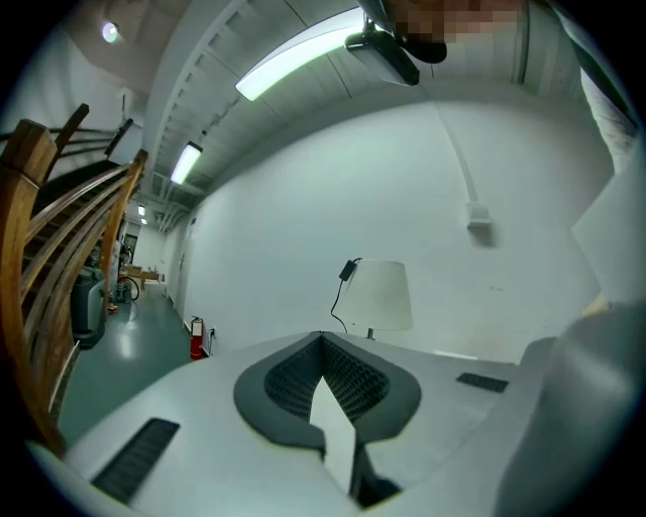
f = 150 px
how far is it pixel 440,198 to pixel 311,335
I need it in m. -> approximately 0.71 m
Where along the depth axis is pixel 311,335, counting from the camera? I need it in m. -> approximately 0.10 m
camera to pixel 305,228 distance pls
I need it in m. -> approximately 0.84 m
